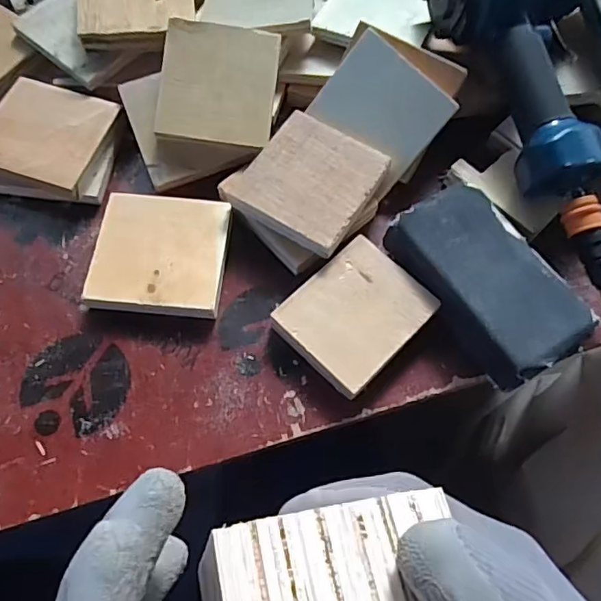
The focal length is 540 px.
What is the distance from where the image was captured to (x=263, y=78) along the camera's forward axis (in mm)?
407

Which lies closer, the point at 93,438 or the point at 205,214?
the point at 93,438

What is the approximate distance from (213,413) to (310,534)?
205 millimetres

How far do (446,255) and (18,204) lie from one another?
323 millimetres

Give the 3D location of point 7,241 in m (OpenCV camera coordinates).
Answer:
(-0.219, -0.044, 0.405)

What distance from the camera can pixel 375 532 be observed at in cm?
16.5

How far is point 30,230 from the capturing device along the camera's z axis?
408 millimetres

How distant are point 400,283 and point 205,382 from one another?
149 millimetres

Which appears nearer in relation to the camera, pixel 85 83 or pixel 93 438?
pixel 93 438

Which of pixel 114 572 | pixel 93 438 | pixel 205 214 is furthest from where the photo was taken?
pixel 205 214

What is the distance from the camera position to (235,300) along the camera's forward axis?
0.389 m

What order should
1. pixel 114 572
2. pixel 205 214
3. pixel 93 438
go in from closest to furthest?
pixel 114 572
pixel 93 438
pixel 205 214

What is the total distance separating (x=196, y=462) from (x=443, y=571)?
8.91 inches

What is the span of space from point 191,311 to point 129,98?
17.7 centimetres

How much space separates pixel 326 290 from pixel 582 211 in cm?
18.3

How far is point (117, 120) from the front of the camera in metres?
0.422

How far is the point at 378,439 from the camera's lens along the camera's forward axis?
98.0 centimetres

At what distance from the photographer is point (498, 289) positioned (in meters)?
0.357

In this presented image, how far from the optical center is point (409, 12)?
1.460 ft

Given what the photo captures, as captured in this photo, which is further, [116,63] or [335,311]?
[116,63]

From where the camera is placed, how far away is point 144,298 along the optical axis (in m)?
0.370

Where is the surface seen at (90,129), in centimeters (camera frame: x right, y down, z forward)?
(-15.9, -12.9, 41.1)

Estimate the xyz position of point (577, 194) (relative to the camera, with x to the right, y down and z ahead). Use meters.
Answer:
(0.194, -0.075, 0.381)
